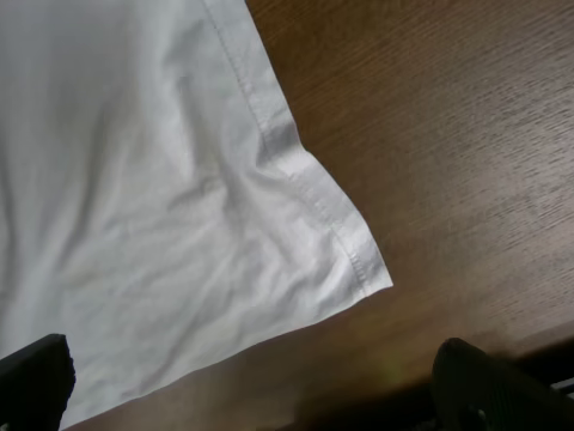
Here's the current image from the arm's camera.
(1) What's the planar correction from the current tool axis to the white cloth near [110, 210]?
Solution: Aligning the claw with the white cloth near [110, 210] in the tool frame takes 3.7 in left and 1.3 in down.
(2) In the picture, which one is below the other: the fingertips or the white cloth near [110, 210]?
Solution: In the picture, the fingertips are below the white cloth near [110, 210].
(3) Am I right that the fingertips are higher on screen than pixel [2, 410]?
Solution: Yes.
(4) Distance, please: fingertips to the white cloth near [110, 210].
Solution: Right now, the white cloth is 7.4 in from the gripper tips.
